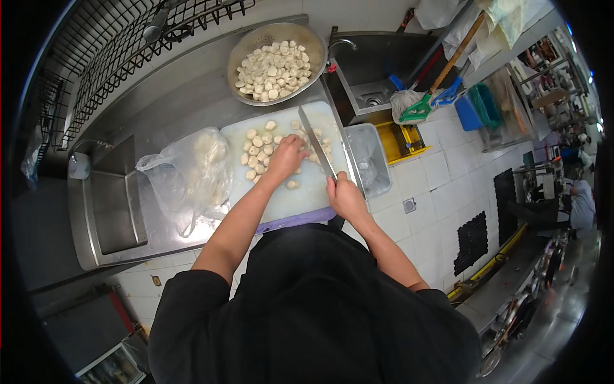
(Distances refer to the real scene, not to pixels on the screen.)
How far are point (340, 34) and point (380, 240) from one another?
32.01 inches

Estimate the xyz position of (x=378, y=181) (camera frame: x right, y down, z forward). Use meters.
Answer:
(0.383, -0.019, 1.064)

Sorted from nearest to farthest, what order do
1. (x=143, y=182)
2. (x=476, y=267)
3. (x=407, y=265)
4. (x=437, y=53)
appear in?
(x=407, y=265)
(x=143, y=182)
(x=437, y=53)
(x=476, y=267)

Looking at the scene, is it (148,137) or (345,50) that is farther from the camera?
(345,50)

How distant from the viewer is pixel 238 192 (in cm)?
60.0

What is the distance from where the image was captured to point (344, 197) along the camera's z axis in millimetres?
452

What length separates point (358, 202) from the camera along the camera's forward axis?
450 millimetres

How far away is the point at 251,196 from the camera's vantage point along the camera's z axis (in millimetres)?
461

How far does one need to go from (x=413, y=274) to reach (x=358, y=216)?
19.6 centimetres

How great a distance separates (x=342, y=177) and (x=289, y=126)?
0.825 ft

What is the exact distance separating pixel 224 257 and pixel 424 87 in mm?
1396

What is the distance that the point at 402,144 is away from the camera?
1.17m

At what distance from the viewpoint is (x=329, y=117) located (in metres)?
0.62

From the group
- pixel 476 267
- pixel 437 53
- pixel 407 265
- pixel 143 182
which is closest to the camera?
pixel 407 265

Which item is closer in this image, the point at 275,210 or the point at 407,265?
the point at 407,265

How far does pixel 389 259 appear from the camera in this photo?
39.1 centimetres

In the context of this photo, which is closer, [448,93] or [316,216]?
[316,216]

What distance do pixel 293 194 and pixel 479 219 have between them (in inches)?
81.93

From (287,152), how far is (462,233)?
76.03 inches

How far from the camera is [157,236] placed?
0.59 meters

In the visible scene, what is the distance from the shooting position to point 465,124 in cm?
152.5

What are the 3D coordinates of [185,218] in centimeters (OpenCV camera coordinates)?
(-40.0, 10.7, 53.1)

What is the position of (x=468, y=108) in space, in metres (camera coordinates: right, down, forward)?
(1.565, -0.759, 1.362)
